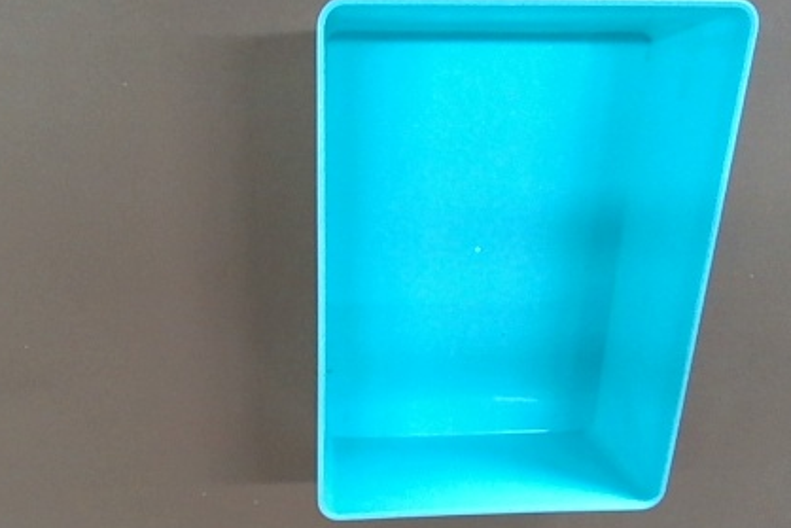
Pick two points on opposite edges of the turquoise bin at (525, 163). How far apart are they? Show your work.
Physical size ≈ 25.5 cm
Edges: (320, 257), (710, 257)
Apparent size = 710 − 320 = 390 px
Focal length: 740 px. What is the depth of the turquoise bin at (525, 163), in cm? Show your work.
Depth = focal length × physical size ÷ apparent size = 740 × 25.5 ÷ 390 = 48.4 cm
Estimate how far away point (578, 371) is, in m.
0.578
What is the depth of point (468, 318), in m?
0.558
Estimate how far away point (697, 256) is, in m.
0.450
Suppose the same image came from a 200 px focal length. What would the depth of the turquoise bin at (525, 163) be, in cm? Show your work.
Depth = focal length × physical size ÷ apparent size = 200 × 25.5 ÷ 390 = 13.1 cm
